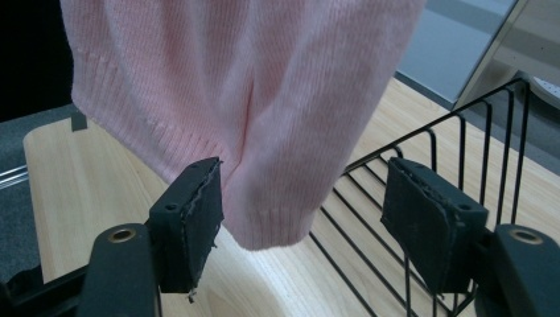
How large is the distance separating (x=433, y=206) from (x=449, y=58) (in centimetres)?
153.4

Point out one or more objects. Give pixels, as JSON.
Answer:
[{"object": "wire rack", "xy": [449, 165]}, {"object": "pink garment", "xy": [264, 132]}]

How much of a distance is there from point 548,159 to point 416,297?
4.706 feet

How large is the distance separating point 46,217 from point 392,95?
0.539 m

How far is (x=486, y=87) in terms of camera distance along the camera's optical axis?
145.5 centimetres

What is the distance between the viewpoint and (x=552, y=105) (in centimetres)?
143.1

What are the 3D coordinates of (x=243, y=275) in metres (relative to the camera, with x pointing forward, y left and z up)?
(0.290, 0.036, -0.119)

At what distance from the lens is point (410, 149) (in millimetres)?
424

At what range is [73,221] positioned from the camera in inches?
12.68

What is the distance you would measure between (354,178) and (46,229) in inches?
14.44

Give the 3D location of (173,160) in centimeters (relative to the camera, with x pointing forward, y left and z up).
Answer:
(16.9, 6.2, -0.1)

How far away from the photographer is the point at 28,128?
127.4cm

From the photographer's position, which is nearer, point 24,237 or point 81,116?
point 81,116

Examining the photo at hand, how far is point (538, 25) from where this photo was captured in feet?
3.463

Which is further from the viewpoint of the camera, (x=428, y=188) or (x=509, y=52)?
(x=509, y=52)

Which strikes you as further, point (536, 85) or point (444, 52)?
point (536, 85)

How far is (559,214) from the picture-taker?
356mm

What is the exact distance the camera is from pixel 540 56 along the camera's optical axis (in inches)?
42.63
